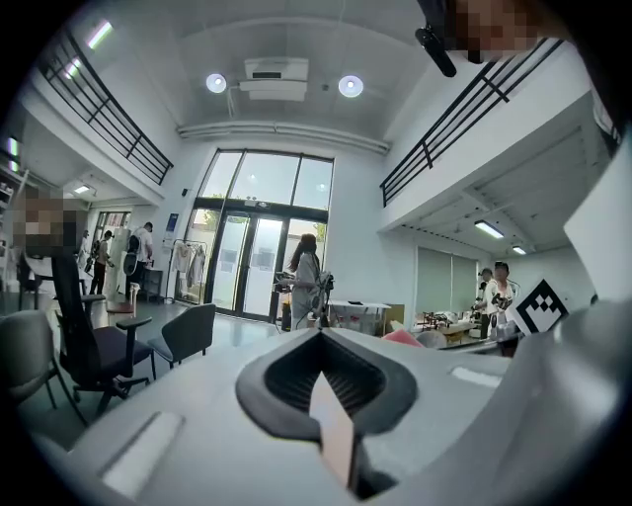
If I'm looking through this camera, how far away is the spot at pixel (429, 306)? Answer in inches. 120.9 inches
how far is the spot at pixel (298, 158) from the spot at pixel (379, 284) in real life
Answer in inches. 143.3 inches
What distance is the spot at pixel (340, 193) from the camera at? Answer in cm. 318.2 centimeters
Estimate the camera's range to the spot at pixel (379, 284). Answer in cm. 296.7 centimeters
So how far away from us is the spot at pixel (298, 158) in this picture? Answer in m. 3.483 meters
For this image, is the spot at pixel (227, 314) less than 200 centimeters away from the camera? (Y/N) N
